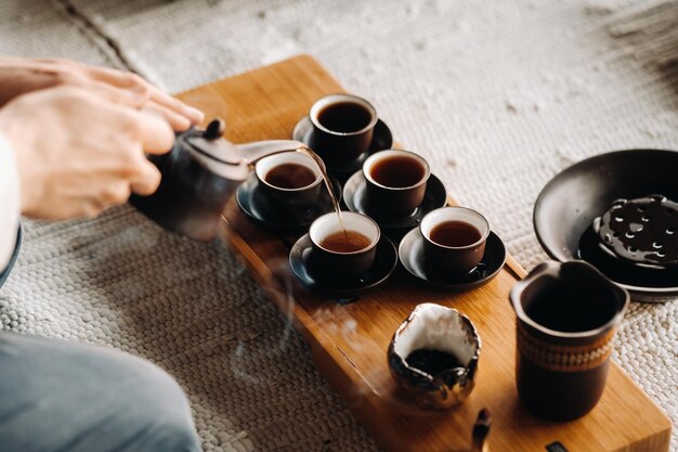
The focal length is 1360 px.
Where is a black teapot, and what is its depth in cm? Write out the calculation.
Position in the image: (201, 178)
Edges: (152, 219), (297, 141)
Size in the image = sqrt((297 - 152)**2 + (219 - 141)**2) = 165 px
Actual size ~ 11.9 cm
Depth = focal length * actual size / size in the image = 1360 * 11.9 / 165 = 98.1 cm
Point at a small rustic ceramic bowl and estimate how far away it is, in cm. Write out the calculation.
Position in the image: (440, 340)
Edges: (433, 304), (438, 408)
Size in the image = sqrt((438 - 433)**2 + (408 - 304)**2) = 104 px
Actual size ~ 7.6 cm
Depth = focal length * actual size / size in the image = 1360 * 7.6 / 104 = 99.4 cm
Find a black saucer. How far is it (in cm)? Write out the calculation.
Position in the image: (349, 285)
Edges: (291, 269), (394, 268)
Size in the image = sqrt((394 - 291)**2 + (269 - 268)**2) = 103 px
Actual size ~ 8.3 cm
Depth = focal length * actual size / size in the image = 1360 * 8.3 / 103 = 109.6 cm
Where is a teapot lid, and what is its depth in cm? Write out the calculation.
Position in the image: (217, 151)
Edges: (191, 129), (244, 178)
Size in the image = sqrt((244 - 191)**2 + (178 - 129)**2) = 72 px
Actual size ~ 5.2 cm
Depth = focal length * actual size / size in the image = 1360 * 5.2 / 72 = 98.2 cm
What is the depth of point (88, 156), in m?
0.92
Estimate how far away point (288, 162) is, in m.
1.18
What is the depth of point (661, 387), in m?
1.14
